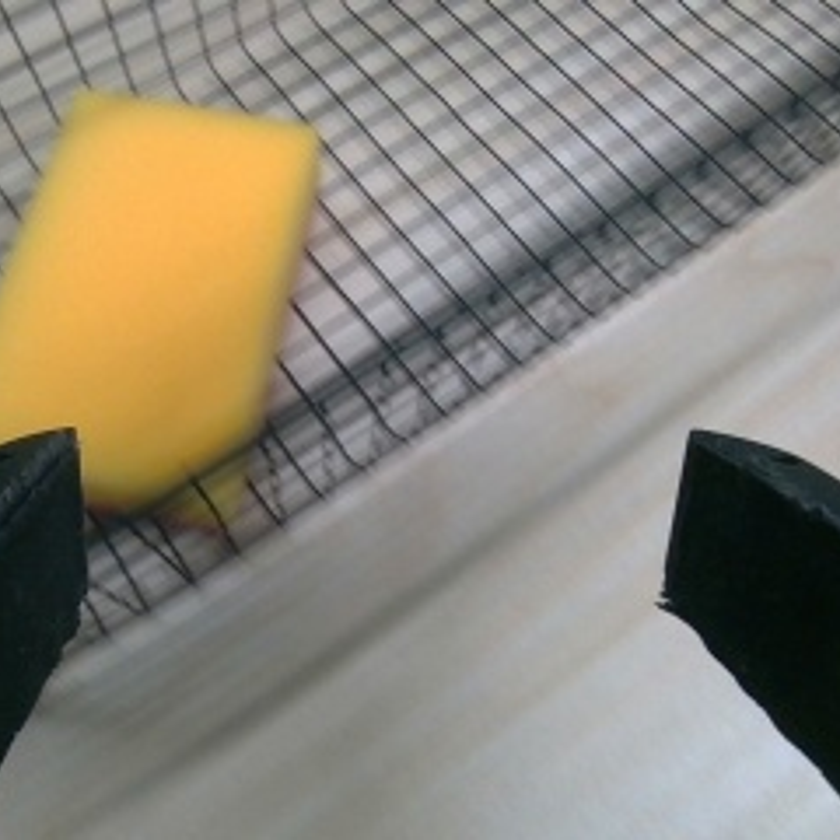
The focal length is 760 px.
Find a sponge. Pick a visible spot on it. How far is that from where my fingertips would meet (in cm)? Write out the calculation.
Where the fingertips would meet: at (376, 470), depth ≈ 11.4 cm
Sponge: at (141, 299), depth ≈ 18.4 cm
Forward = object depth - fingertip depth = 18.4 - 11.4 = 7.0 cm
Right of the fingertips ≈ -5.1 cm
Down from the fingertips ≈ -3.7 cm
Total distance = √(forward² + right² + down²) = √(7.0² + (-5.1)² + (-3.7)²) = 9.4 cm
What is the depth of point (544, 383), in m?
0.208
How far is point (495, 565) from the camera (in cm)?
19.2
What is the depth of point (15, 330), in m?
0.182
